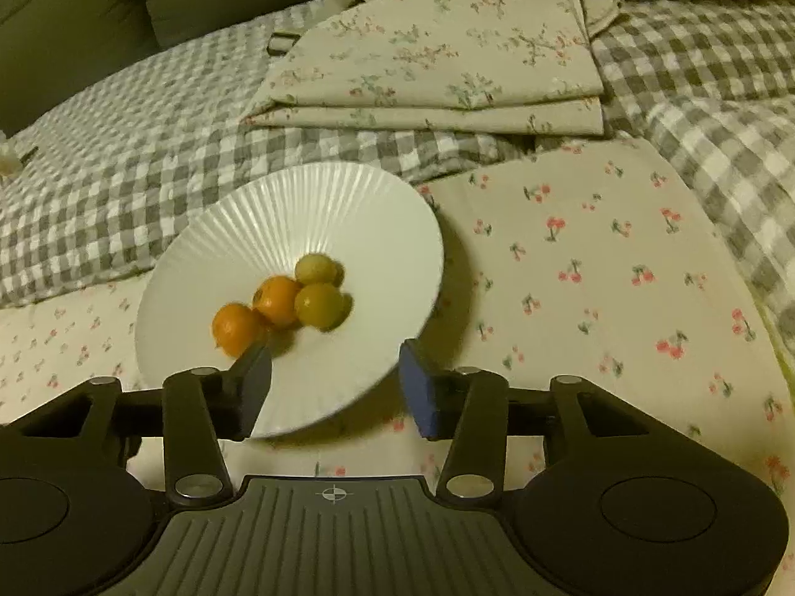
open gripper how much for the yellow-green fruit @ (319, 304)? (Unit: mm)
About 29 millimetres

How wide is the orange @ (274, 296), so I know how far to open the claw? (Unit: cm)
About 2.7 centimetres

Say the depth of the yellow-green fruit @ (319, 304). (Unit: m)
About 0.276 metres

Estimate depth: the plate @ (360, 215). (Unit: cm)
About 31.7 centimetres

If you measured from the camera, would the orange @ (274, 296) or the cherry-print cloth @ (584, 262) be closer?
The cherry-print cloth

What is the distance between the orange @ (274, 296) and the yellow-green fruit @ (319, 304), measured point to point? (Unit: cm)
About 3.1 centimetres

